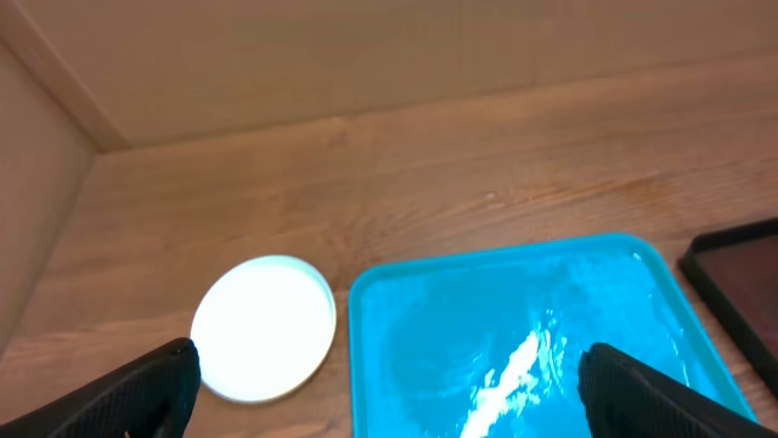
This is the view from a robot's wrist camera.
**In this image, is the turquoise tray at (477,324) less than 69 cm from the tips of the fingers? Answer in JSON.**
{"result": true}

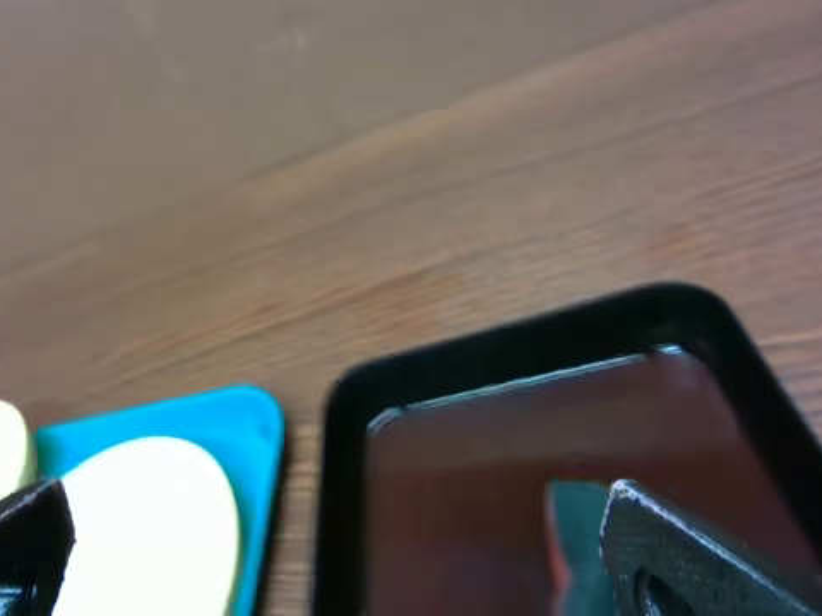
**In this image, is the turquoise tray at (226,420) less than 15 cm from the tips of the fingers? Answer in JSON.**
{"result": false}

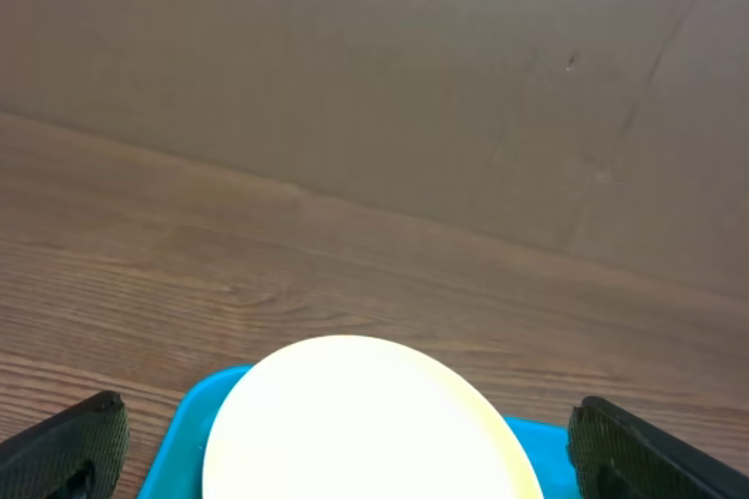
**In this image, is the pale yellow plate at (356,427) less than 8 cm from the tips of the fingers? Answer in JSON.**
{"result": false}

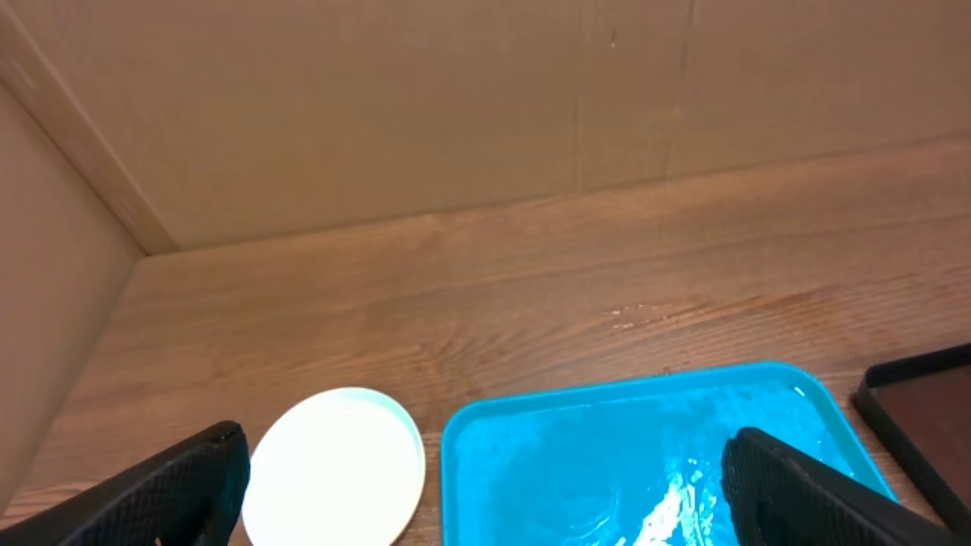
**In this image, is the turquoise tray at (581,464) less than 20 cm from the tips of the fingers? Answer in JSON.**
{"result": false}

